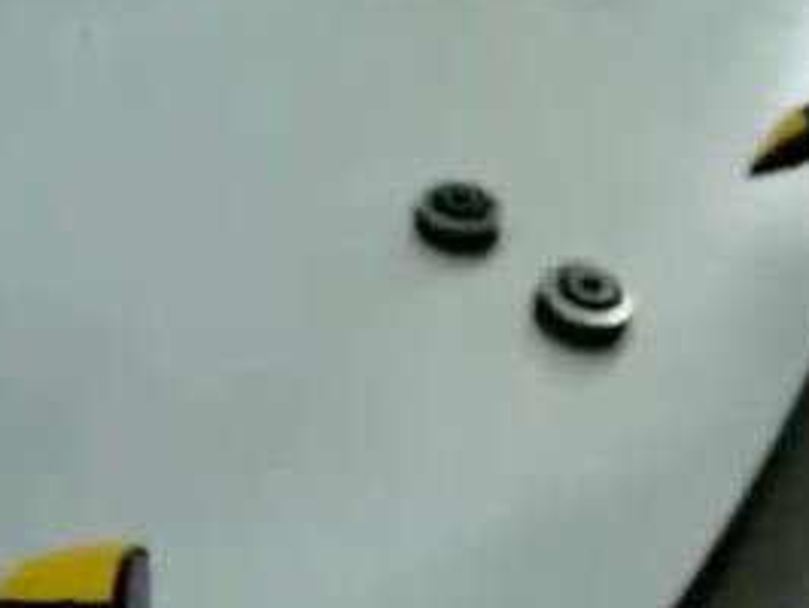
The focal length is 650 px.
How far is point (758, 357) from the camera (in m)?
0.288
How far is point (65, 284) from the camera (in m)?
0.249
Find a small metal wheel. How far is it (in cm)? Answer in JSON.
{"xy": [579, 299], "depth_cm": 27.2}
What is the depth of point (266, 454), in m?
0.208
